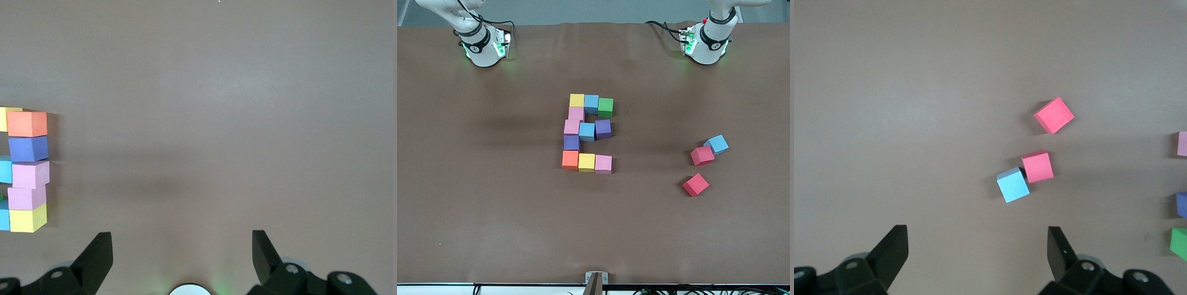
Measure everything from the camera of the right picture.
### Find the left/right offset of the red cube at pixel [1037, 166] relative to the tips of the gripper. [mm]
Right: 116 mm

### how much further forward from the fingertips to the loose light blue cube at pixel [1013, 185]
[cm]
Around 39.0 cm

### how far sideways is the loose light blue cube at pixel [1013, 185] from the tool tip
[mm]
Right: 59 mm

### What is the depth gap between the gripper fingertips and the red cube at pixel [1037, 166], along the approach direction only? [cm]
Around 39.0 cm

